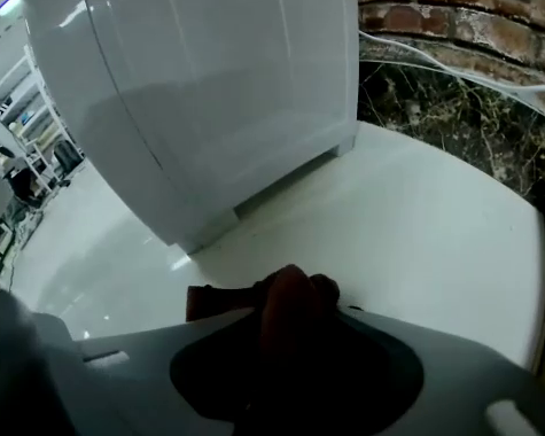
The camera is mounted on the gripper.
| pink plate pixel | not in the image |
